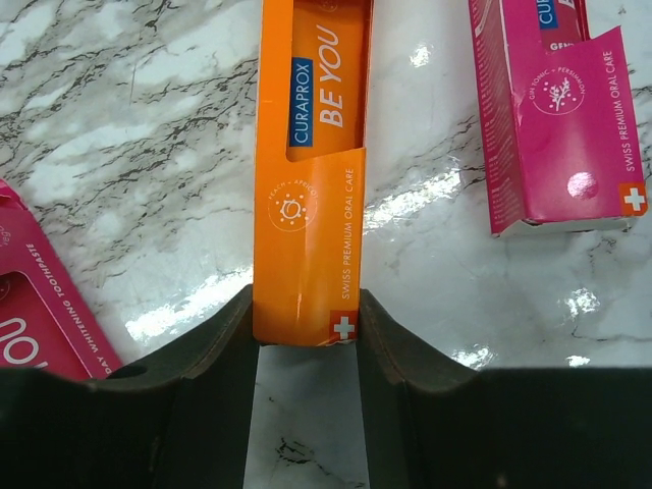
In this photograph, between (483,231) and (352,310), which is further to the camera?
(483,231)

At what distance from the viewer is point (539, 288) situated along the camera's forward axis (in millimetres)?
153

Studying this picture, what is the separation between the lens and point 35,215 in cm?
16.5

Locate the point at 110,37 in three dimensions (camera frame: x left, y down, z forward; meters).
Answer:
(0.095, -0.092, 0.172)

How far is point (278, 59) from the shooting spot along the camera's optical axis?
12.9 cm

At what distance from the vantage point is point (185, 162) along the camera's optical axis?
0.540 ft

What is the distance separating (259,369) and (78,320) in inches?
3.18

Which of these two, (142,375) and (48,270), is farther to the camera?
(48,270)

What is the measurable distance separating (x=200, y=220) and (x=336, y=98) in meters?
0.072

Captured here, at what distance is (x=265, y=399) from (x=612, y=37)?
0.572ft

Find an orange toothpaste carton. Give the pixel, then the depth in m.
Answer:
(311,173), 0.123 m

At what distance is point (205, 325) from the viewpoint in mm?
105

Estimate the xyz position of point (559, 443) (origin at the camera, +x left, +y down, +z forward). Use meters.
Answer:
(-0.017, 0.015, 0.030)

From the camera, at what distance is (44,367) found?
0.450 ft

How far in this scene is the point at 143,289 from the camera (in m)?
0.160

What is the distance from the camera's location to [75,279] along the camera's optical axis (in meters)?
0.161

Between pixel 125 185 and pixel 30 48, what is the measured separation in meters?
0.078

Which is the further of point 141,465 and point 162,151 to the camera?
point 162,151
